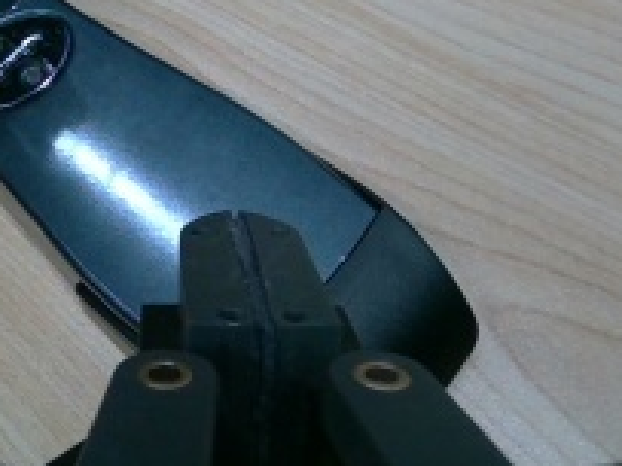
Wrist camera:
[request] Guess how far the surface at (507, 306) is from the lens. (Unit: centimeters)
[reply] 13.1
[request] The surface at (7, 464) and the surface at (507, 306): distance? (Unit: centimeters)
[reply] 9.8
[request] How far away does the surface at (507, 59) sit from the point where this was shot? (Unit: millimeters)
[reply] 155
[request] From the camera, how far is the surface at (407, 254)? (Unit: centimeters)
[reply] 12.0
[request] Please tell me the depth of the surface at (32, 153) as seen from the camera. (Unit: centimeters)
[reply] 12.8
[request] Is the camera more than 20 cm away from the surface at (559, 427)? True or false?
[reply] false
